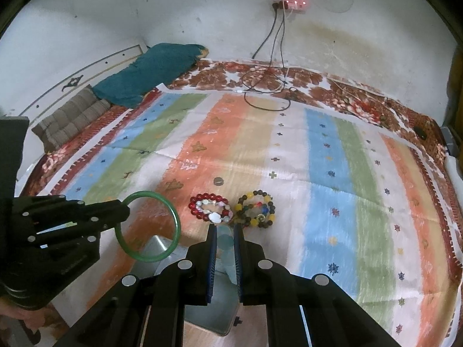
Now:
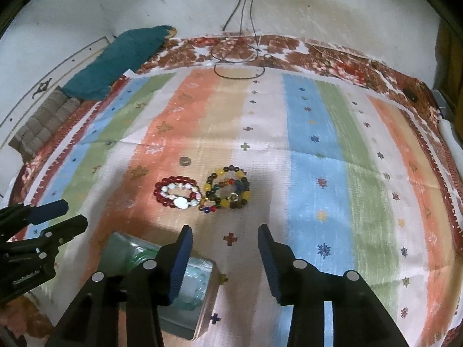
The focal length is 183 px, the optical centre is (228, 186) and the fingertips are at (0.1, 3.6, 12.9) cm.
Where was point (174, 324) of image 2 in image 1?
[197, 324]
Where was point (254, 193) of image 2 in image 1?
[278, 216]
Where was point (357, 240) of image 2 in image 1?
[361, 263]
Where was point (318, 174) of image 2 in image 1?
[332, 205]
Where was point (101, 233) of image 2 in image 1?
[132, 236]
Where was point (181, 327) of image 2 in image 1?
[203, 328]
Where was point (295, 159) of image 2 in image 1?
[314, 190]
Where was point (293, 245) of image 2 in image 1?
[308, 262]
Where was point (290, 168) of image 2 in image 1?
[309, 197]
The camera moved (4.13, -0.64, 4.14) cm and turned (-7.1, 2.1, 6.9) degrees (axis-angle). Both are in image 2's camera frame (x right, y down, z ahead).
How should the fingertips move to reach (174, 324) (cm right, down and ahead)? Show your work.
Match in image 1: (197, 324)
Lens distortion: too large to triangulate
Estimated depth ≈ 17.6 cm
Right of the camera ≈ -6.8 cm
Down from the camera ≈ 17.6 cm
Offset = (right, down, depth) - fingertips = (-6.8, 17.6, 17.6) - (0.1, 3.6, 12.9) = (-6.9, 14.0, 4.7) cm
Is that point where the fingertips would close? no
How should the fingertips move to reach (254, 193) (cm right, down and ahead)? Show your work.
Match in image 1: (278, 216)
Lens distortion: too large to triangulate
Estimated depth ≈ 28.2 cm
Right of the camera ≈ 4.2 cm
Down from the camera ≈ 1.0 cm
Offset = (right, down, depth) - fingertips = (4.2, 1.0, 28.2) - (0.1, 3.6, 12.9) = (4.1, -2.6, 15.3) cm
Is that point where the fingertips would close? no
